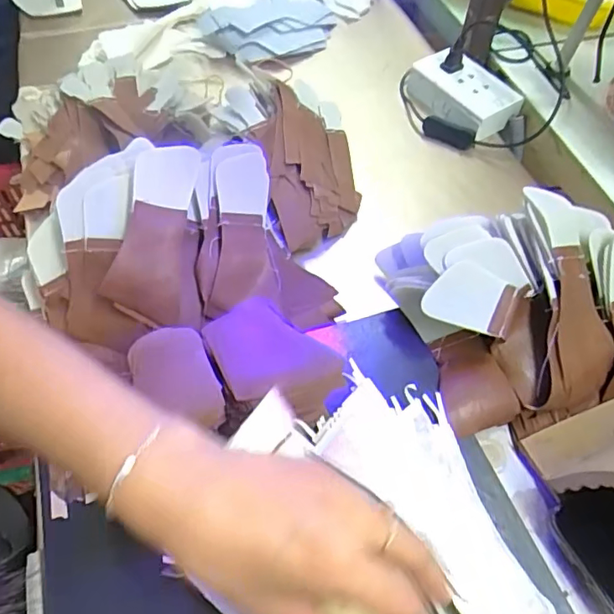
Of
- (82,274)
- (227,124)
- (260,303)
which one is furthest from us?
(227,124)

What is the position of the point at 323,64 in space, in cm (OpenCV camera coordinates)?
(2.1, -31.5, 70.0)

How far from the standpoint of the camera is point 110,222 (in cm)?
43.3

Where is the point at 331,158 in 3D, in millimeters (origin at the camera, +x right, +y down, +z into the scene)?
(26, -155, 566)

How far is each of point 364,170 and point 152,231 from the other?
0.850ft

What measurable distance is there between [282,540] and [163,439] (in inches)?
2.85

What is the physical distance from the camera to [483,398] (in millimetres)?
415

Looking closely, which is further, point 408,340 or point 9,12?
point 9,12

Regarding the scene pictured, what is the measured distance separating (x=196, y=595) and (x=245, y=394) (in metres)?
0.126

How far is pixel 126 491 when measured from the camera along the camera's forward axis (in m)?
0.235

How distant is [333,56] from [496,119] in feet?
0.773

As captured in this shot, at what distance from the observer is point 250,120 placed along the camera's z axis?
56.0cm

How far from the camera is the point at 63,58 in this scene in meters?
0.731

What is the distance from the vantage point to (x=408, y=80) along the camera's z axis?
0.666 meters

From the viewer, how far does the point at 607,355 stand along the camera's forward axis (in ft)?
1.381

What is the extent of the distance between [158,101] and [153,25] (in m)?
0.182

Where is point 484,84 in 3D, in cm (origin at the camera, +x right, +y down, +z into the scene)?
(20.7, -26.0, 63.0)

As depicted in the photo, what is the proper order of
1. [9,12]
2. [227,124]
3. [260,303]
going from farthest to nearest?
1. [9,12]
2. [227,124]
3. [260,303]

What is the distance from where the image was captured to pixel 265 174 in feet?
1.559

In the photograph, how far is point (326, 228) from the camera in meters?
0.519

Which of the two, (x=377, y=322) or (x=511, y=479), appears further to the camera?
(x=377, y=322)

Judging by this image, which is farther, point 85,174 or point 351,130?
point 351,130

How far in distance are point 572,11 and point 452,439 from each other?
1.849ft
